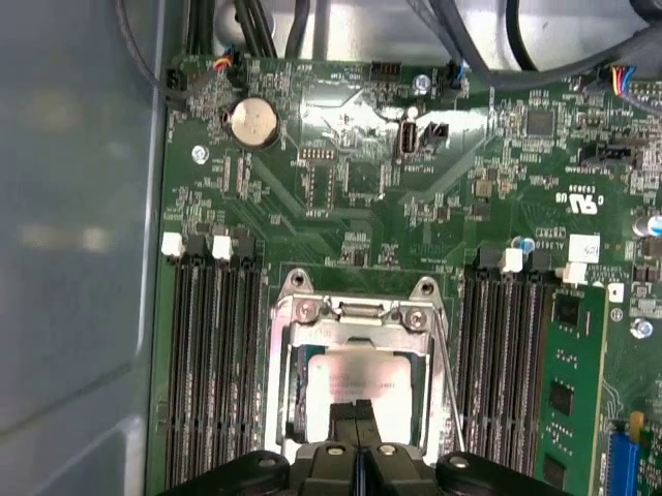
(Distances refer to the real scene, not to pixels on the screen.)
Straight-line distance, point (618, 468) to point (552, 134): 0.144m.
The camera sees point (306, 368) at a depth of 0.174m.
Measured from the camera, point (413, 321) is 0.171m away.
